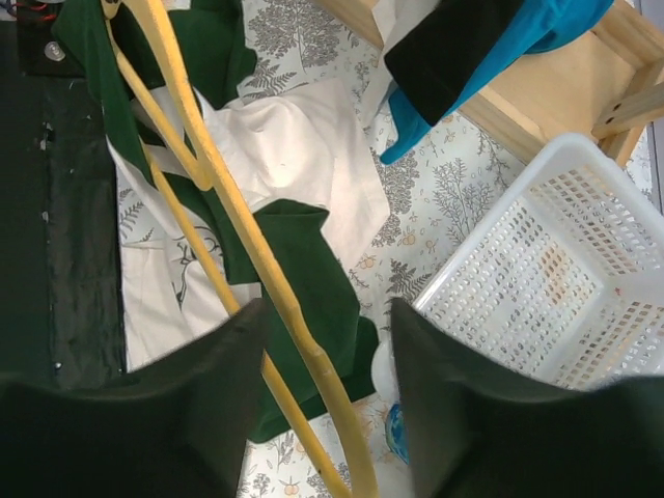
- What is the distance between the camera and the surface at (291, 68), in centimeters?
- 47.2 centimeters.
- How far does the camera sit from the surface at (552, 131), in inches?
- 21.2 inches.
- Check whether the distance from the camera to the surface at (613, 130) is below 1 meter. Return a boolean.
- True
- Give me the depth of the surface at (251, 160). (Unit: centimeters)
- 43.9 centimeters.
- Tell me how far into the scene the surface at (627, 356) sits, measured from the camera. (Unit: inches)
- 18.5 inches.
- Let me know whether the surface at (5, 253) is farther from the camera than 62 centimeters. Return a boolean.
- False
